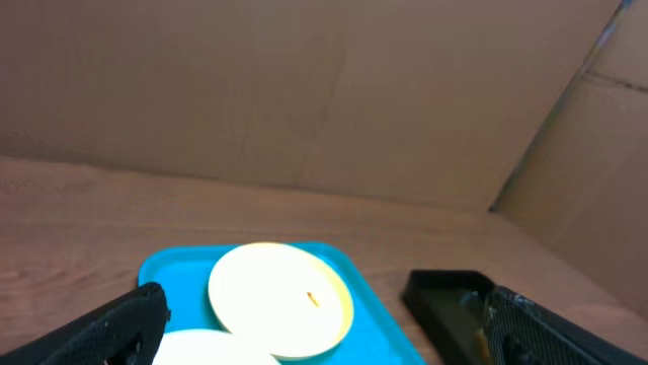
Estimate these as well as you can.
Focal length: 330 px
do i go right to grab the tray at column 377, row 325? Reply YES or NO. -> YES
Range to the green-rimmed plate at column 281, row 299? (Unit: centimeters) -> 42.7
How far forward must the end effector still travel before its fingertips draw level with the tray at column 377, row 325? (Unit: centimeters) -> 24.5
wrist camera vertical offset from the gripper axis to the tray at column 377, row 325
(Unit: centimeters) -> 29.7 down
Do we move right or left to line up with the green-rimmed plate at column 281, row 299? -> left
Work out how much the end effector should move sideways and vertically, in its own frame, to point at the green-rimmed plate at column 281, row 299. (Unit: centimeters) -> 5.6 left, 25.1 down
